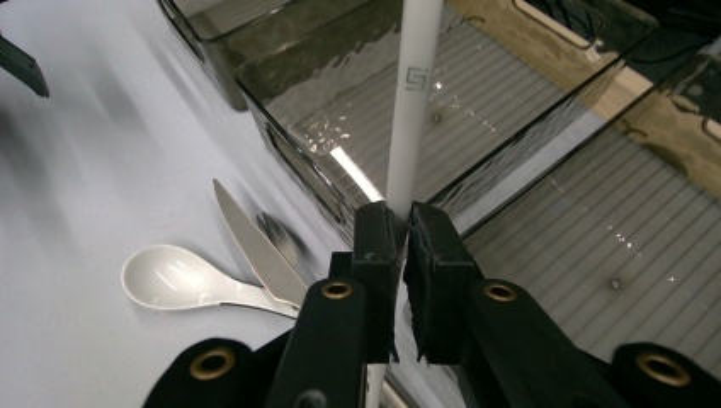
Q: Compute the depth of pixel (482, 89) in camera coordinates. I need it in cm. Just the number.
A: 33.0
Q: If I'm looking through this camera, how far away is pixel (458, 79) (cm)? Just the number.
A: 33.6
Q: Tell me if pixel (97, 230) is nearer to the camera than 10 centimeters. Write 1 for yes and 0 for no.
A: 0
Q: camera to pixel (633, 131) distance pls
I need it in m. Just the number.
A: 0.302
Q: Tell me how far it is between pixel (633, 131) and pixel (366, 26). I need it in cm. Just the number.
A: 23.5
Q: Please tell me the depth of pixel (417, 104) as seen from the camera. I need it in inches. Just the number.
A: 3.1
